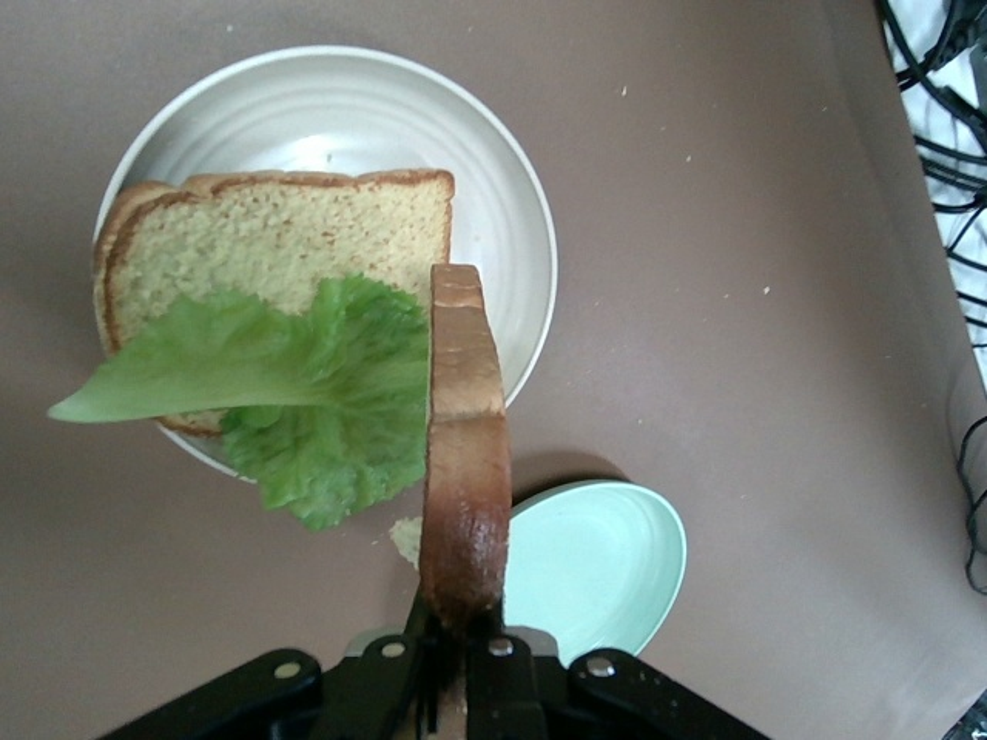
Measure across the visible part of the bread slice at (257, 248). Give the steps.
True size ≈ 14.1 cm
Edges: (94, 272), (450, 220)
Apparent size = √((450 − 94)² + (272 − 220)²) = 360 px
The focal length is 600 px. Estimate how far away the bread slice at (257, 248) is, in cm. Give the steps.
Depth = focal length × true size / apparent size = 600 × 14.1 / 360 = 23.5 cm
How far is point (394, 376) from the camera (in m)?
0.24
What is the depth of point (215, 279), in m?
0.23
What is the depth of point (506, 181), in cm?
28.8
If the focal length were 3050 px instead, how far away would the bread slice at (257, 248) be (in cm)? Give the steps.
Depth = focal length × true size / apparent size = 3050 × 14.1 / 360 = 119.5 cm
